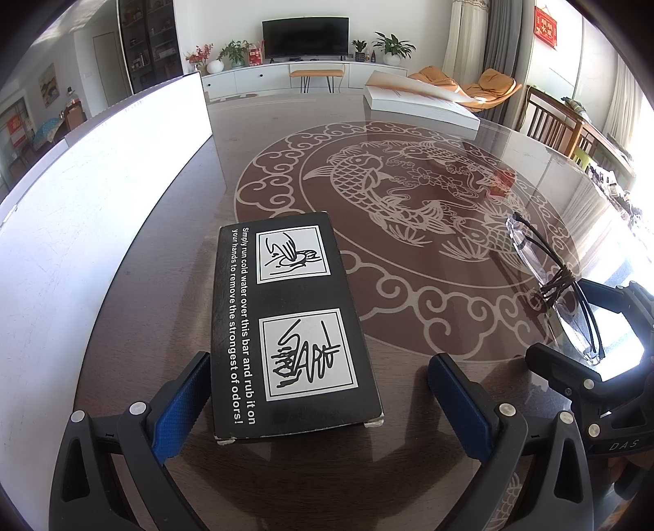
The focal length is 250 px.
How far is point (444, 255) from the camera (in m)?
0.156
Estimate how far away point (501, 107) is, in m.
1.485
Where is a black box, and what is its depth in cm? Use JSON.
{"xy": [291, 367], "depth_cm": 8.1}
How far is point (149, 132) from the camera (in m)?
0.159
